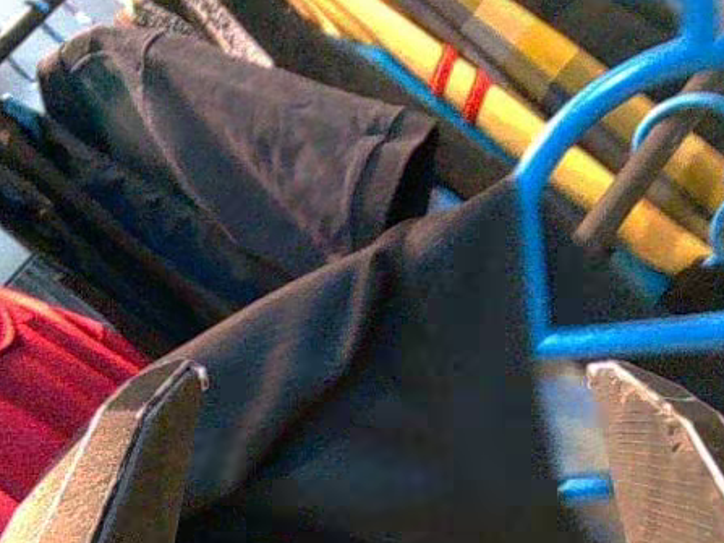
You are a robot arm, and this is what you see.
Prompt: Less than 0.04m from the camera: is that where point (130, 504) is? Write 1 for yes and 0 for no.
Response: 0

Prompt: Less than 0.045m from the camera: is that where point (153, 431) is? Write 1 for yes and 0 for no.
Response: 0

Prompt: Less than 0.2m from the camera: is that where point (655, 141) is? Write 1 for yes and 0 for no.
Response: 0

Prompt: Less than 0.8m from the camera: is that where point (579, 65) is? Write 1 for yes and 0 for no.
Response: 1

Prompt: Less than 0.9m from the camera: is that where point (404, 34) is? Write 1 for yes and 0 for no.
Response: 1

Prompt: Less than 0.14m from the camera: is that where point (608, 200) is? Write 1 for yes and 0 for no.
Response: 0

Prompt: the depth at point (626, 174) (meters)? Round it.
Response: 0.31

Prompt: Straight-line distance, point (655, 141) to point (153, 431) (meters)? Round it.
Response: 0.30

